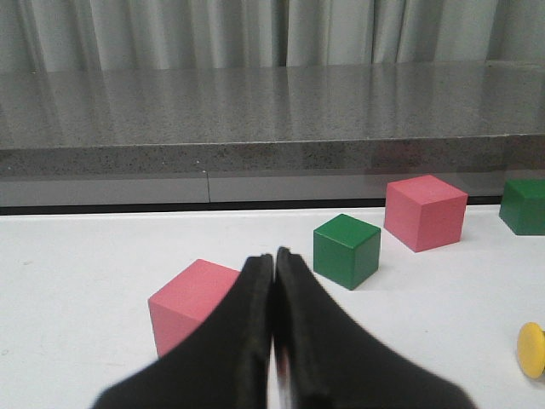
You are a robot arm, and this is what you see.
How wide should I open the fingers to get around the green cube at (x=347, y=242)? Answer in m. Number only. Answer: 0.071
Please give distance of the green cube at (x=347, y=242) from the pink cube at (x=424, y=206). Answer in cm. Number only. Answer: 10.4
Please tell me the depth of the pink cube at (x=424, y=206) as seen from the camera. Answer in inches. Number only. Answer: 17.3
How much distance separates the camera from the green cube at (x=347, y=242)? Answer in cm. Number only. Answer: 39.4
